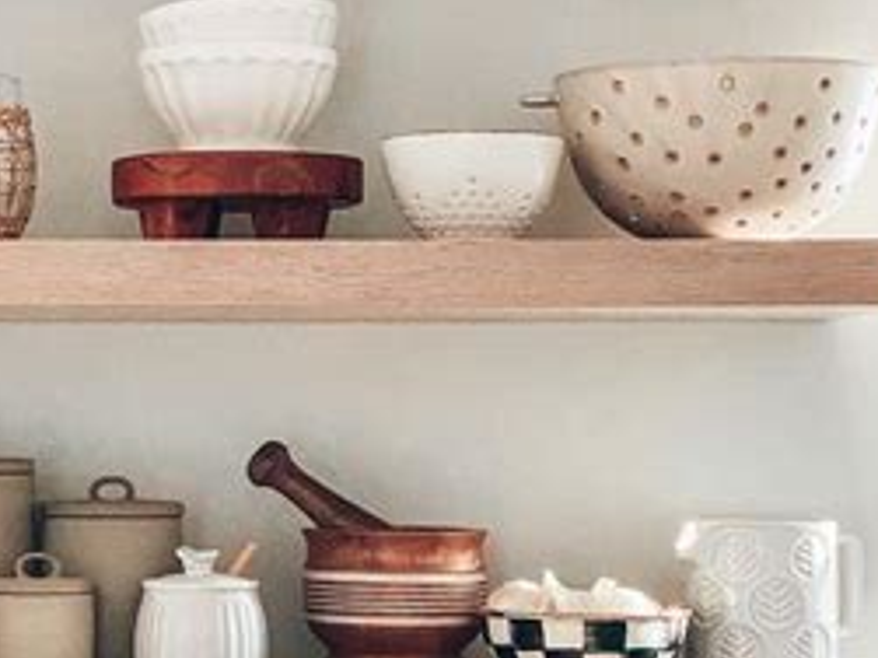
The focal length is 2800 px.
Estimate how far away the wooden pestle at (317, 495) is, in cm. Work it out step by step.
Edges: (261, 443), (378, 531)
Actual span ≈ 11.5 cm
Span in pixels = √((378 - 261)² + (531 - 443)²) = 146 px
Distance = focal length × actual span / span in pixels = 2800 × 11.5 / 146 = 220.5 cm
